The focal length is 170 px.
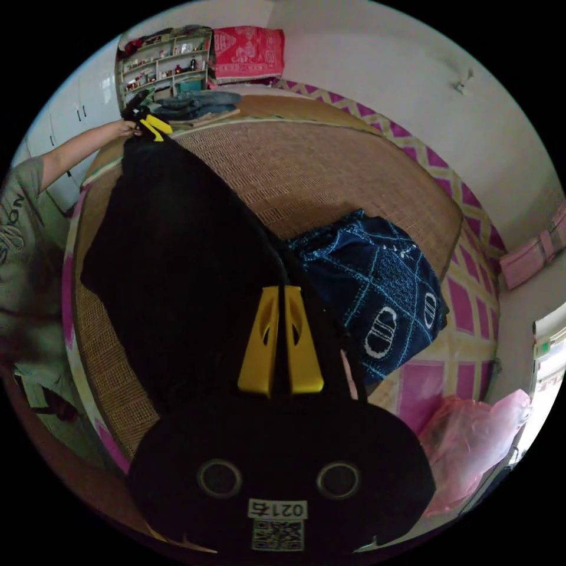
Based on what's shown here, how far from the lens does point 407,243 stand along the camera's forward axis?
0.388 m

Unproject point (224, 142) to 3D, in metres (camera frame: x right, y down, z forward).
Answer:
(-0.242, -0.584, 0.497)

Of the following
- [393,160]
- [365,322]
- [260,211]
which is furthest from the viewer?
[393,160]

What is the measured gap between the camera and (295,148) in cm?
55.8

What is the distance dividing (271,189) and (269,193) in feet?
0.071

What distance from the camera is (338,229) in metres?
0.331

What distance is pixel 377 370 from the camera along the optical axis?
9.95 inches

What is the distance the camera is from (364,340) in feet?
0.882

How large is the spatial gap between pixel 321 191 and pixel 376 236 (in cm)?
23.1

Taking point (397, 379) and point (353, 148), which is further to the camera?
point (353, 148)

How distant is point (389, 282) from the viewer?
1.042ft

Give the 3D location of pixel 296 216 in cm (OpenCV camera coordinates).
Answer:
(2.9, -18.1, 40.3)

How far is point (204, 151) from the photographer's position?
0.452m

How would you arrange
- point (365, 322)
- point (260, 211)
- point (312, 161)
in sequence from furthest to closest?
point (312, 161) → point (260, 211) → point (365, 322)

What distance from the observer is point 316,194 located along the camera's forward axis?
45.7 centimetres

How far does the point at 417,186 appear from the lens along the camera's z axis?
2.453ft

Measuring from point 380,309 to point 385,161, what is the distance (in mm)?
1058

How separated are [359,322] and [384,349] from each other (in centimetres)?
7.5

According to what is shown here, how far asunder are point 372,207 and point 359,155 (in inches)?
18.89

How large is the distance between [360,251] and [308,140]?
27.87 inches

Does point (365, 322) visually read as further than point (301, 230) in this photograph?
No

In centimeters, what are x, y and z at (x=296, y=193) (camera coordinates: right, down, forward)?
(3.3, -27.4, 43.9)
